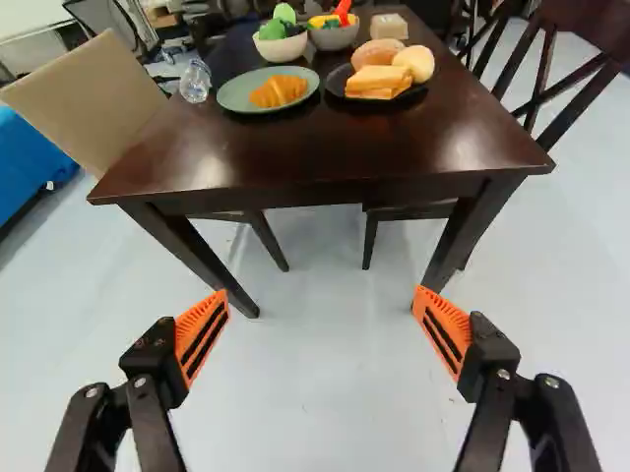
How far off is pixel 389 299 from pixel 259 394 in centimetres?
60.6

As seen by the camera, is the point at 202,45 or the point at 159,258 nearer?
the point at 159,258

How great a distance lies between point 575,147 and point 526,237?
840 millimetres

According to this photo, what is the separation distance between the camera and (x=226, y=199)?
0.416 m

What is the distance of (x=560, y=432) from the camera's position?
0.265 ft

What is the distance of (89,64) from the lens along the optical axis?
666 millimetres

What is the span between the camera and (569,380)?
753 millimetres

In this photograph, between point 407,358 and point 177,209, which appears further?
point 407,358

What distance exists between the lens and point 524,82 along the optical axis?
196.4 centimetres

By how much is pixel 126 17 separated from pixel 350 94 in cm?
269.2

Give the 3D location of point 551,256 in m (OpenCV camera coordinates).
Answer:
(0.992, 0.049, 1.002)

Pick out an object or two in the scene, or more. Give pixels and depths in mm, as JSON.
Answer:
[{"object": "green plate", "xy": [232, 95], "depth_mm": 587}, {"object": "croissant", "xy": [279, 91], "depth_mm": 523}]

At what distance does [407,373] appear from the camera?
0.829 metres

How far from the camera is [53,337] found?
1.023m

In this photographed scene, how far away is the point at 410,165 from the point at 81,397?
16.63 inches

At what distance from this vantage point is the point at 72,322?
1.061 meters

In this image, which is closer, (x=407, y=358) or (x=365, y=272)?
(x=407, y=358)

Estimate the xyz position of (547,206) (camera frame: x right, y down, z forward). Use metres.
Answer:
(1.114, -0.193, 1.145)
